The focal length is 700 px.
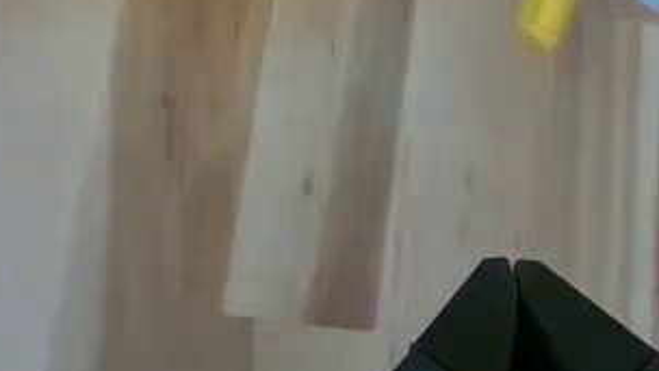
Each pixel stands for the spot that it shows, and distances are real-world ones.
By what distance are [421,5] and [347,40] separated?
0.027 m

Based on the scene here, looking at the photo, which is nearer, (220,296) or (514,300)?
(514,300)

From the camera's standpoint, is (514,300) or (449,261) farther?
(449,261)

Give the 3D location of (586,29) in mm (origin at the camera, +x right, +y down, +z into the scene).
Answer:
(86, -53, 225)

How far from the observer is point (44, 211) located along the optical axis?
0.214m

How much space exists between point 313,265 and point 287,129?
0.138ft

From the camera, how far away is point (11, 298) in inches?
8.25

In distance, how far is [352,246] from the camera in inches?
8.36

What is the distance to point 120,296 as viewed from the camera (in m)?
0.210

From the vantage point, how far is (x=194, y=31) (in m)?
0.223

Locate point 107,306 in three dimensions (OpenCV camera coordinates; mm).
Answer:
(-60, 34, 209)

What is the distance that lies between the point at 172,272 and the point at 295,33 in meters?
0.080

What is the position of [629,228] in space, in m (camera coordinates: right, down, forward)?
(0.096, 0.014, 0.214)

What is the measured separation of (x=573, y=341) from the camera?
7.4 cm

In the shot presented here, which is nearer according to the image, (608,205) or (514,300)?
(514,300)

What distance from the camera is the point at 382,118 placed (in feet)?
0.720

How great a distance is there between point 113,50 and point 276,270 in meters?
0.081

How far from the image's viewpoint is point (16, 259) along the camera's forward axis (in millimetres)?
211

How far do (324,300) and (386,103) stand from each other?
6.3 centimetres

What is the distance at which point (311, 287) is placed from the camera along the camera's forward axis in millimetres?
210
